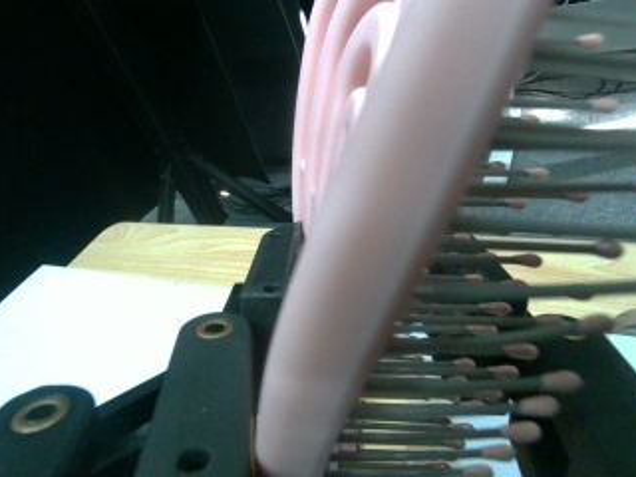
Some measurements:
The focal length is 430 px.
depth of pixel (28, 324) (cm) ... 39.7
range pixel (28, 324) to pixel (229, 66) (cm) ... 99.3
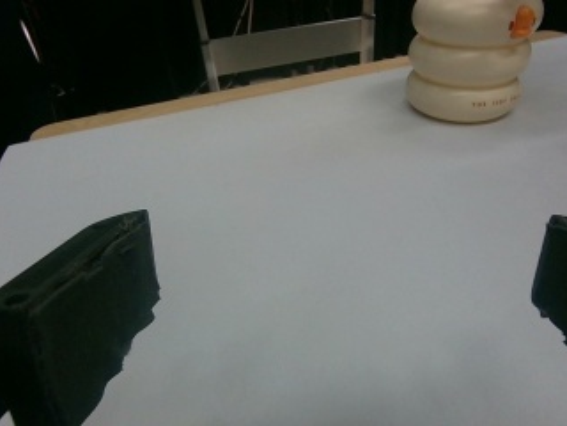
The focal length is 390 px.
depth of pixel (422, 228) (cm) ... 23.1
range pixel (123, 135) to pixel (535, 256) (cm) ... 35.3
